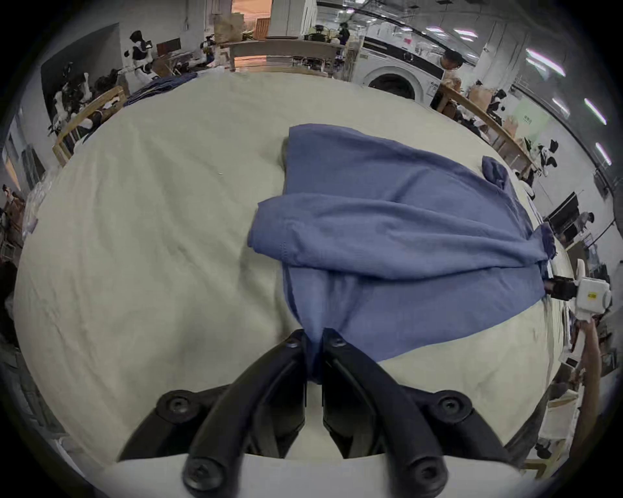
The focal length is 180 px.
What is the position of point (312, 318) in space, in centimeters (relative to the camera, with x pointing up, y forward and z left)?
(-5.0, 12.6, -0.1)

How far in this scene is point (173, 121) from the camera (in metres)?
0.227

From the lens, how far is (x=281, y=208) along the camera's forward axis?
0.532ft

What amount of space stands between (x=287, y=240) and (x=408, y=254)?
116 mm

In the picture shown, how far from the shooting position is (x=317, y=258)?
0.486ft

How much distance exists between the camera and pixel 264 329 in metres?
0.118

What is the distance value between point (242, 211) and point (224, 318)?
9.1cm

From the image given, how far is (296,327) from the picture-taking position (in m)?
0.125

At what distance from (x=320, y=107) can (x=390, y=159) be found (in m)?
0.193

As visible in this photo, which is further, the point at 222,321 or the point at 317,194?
the point at 317,194

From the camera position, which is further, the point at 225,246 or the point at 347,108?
the point at 347,108

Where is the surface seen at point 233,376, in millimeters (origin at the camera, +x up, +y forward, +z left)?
(-85, 98, 53)

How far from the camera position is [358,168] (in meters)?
0.219

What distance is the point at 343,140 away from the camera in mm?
217

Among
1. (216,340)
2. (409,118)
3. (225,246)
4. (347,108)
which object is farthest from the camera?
(409,118)

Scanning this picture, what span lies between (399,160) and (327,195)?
0.483 feet

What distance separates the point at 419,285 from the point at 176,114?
1.647ft

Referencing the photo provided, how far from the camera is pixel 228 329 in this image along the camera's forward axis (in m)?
0.112

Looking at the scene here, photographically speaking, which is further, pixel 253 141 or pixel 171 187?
pixel 253 141

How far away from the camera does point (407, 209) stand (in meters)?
0.187

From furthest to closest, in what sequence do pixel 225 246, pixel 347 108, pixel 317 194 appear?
pixel 347 108, pixel 317 194, pixel 225 246

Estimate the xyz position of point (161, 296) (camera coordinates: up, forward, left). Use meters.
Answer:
(-0.036, 0.110, 0.116)

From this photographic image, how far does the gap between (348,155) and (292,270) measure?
0.174m
